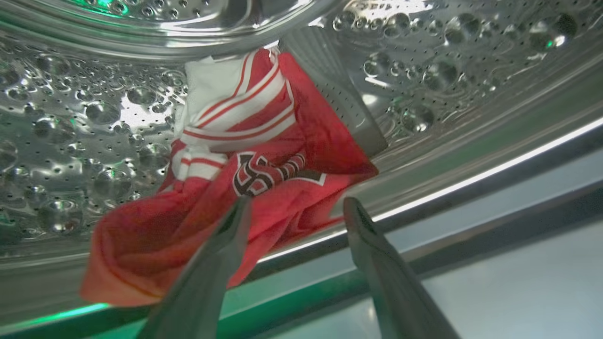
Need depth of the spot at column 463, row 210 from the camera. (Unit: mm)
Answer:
102 mm.
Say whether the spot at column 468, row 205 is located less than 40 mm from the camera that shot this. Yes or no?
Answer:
No
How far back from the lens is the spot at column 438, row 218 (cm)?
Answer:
I'd say 10.4 cm.
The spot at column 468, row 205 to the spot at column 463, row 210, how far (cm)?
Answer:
I'd say 0.3 cm.
